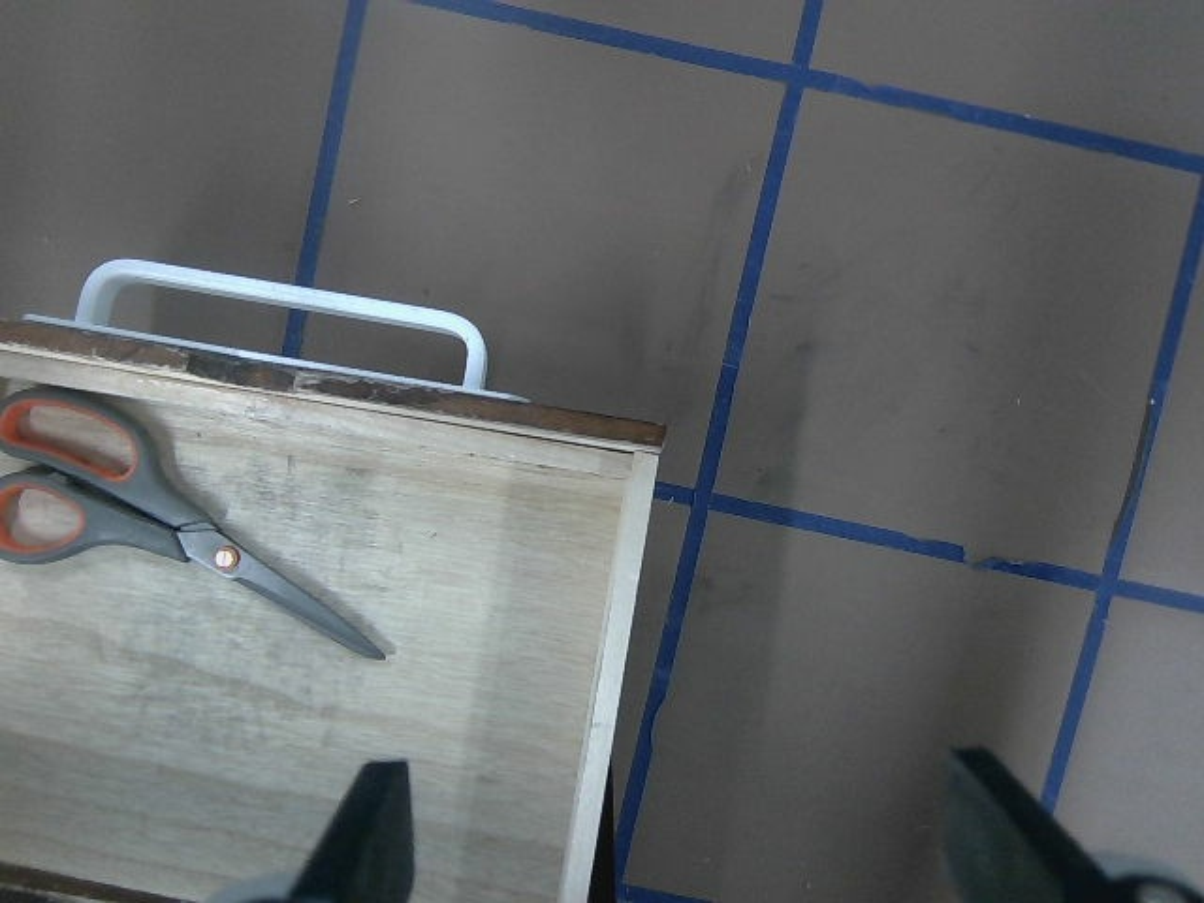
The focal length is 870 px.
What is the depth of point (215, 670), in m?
0.380
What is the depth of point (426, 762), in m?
0.381
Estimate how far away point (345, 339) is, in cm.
48.7
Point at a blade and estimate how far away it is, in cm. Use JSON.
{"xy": [202, 544], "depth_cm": 37.6}
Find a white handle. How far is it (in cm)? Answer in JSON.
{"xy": [110, 277], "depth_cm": 34.9}
